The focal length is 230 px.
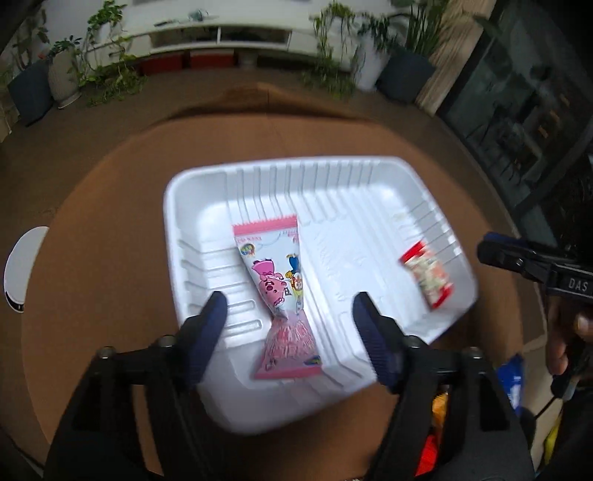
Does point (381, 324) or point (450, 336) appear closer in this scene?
point (381, 324)

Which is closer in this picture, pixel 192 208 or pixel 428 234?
pixel 192 208

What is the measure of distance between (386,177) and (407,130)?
1.899 m

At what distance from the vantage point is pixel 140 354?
0.205ft

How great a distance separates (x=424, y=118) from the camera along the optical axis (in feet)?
6.847

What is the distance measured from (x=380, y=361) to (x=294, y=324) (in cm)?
10.2

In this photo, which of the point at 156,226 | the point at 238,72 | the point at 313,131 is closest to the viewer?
the point at 156,226

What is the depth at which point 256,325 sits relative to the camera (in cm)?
17.1

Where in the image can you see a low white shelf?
(222, 37)

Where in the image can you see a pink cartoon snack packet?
(274, 281)

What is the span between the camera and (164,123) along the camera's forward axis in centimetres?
26.3

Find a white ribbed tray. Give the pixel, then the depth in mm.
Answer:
(296,163), 228 mm

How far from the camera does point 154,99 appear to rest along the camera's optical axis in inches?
45.54

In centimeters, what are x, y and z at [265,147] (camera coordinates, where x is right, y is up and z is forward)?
(-3.2, 12.0, 27.9)

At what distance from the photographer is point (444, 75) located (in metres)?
1.643

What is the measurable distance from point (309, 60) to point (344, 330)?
235.0cm

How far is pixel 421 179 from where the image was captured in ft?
1.096

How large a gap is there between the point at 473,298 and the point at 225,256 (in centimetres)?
26.0

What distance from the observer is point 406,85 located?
1.769 metres

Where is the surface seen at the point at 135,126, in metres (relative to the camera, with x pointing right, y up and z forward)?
(-0.895, 0.659, 0.987)

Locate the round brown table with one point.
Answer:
[92, 240]
